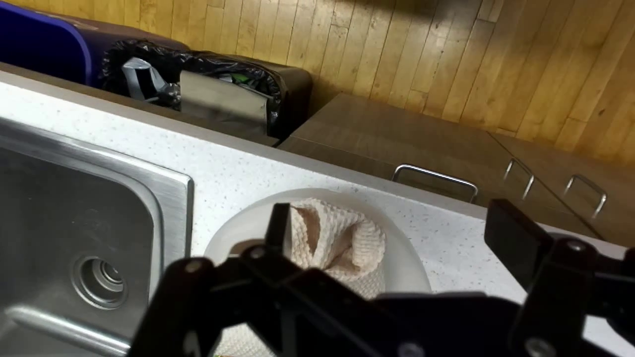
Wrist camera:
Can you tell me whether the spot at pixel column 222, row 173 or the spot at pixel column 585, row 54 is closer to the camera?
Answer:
spot at pixel column 222, row 173
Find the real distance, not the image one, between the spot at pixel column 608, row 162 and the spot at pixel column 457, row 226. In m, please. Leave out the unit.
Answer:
1.006
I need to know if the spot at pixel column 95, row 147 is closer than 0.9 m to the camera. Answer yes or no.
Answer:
yes
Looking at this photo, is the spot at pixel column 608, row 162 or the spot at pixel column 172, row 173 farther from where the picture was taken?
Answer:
spot at pixel column 608, row 162
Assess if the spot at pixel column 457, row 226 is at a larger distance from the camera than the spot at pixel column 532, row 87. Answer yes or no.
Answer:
no
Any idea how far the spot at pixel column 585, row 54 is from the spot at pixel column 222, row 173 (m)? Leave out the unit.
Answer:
1.071
